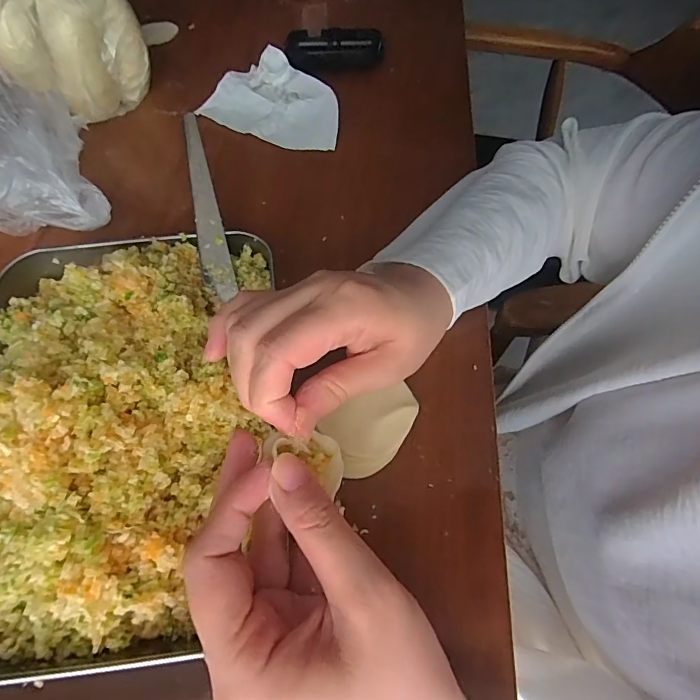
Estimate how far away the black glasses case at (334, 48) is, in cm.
50.4
